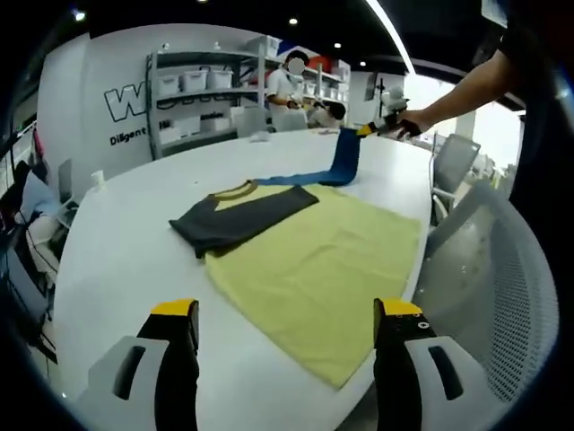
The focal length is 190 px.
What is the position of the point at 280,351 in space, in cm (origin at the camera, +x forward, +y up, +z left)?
(15.5, -13.6, 1.0)

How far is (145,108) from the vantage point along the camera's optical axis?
1649 millimetres

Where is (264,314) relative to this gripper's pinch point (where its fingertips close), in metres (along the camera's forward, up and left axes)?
(0.067, -0.061, 0.027)

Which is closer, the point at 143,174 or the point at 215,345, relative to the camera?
the point at 215,345

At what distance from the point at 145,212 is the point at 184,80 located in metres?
2.06

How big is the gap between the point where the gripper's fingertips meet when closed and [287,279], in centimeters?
11.7

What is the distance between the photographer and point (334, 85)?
389.5 cm

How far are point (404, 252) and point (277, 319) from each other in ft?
0.76

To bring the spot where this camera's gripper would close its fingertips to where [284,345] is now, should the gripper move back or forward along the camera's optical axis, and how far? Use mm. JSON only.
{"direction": "forward", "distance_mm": 36}

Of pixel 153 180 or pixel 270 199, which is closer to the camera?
pixel 270 199

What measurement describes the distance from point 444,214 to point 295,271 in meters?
1.04

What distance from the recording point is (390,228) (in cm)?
33.9

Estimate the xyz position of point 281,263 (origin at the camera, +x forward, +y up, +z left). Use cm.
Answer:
(26.2, -6.8, 1.3)

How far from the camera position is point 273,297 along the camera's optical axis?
8.36 inches

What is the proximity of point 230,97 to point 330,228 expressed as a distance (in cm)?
315.2

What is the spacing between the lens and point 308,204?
1.339ft

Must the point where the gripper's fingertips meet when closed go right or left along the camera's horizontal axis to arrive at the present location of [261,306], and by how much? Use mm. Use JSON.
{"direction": "left", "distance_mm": 31}

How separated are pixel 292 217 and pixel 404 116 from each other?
41.5 centimetres

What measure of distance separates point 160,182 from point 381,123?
719 millimetres

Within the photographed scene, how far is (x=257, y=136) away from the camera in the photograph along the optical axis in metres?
1.09

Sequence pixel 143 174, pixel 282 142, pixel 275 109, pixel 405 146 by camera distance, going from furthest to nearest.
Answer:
pixel 275 109, pixel 405 146, pixel 282 142, pixel 143 174

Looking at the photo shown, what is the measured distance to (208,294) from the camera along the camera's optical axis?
20.8 cm

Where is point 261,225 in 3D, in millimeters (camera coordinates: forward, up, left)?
(334, -19, 52)

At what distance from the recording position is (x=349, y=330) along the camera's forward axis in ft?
0.57

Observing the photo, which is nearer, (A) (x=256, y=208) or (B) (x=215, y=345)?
(B) (x=215, y=345)

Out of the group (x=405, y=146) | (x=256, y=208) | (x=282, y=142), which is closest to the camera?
(x=256, y=208)

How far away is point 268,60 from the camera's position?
220.9 centimetres
